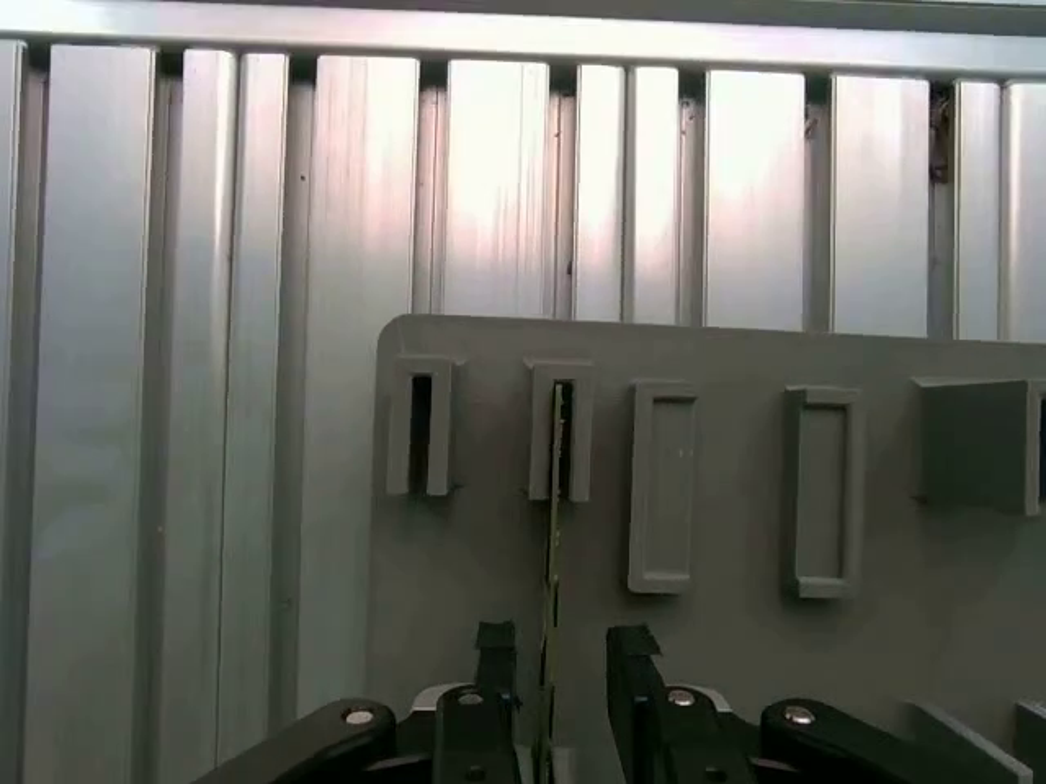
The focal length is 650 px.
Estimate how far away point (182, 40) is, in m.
0.194
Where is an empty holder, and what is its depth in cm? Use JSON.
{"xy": [662, 487], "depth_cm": 18.0}
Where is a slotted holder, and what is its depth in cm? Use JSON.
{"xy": [559, 428], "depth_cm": 16.6}
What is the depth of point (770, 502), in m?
0.188
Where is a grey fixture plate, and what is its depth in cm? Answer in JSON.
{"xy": [916, 655], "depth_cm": 18.9}
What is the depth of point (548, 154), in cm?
19.9
